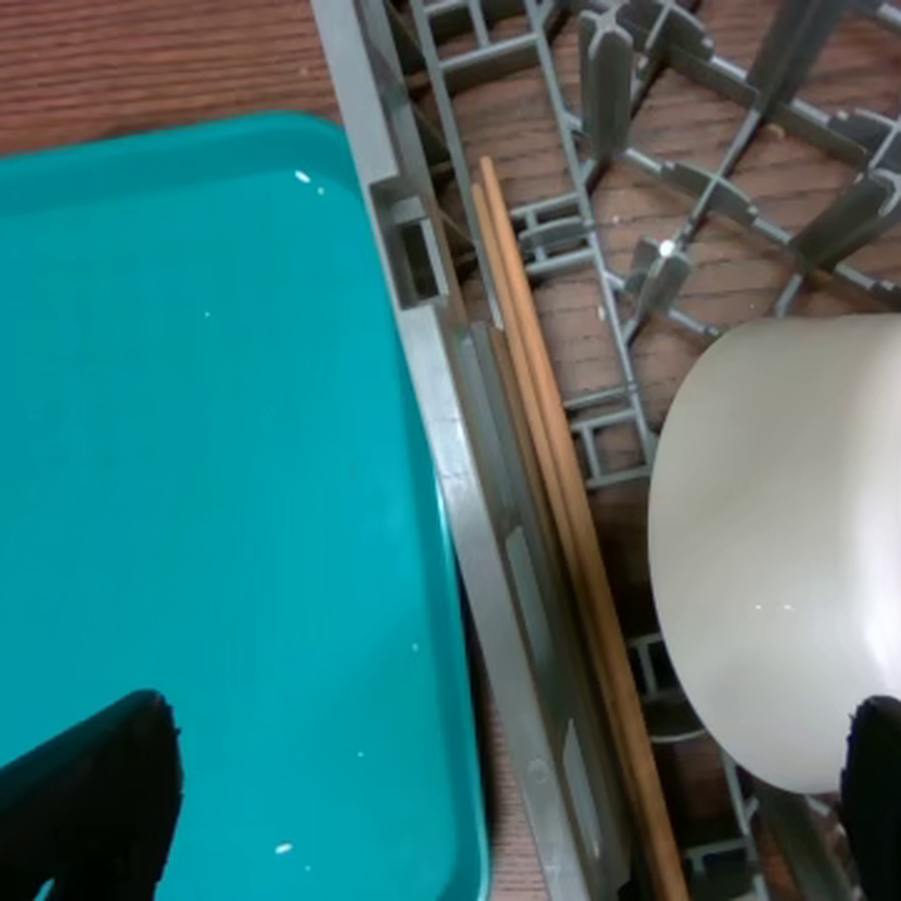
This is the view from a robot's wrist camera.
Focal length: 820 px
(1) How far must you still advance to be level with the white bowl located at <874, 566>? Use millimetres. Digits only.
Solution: 51
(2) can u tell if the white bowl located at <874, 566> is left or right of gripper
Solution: right
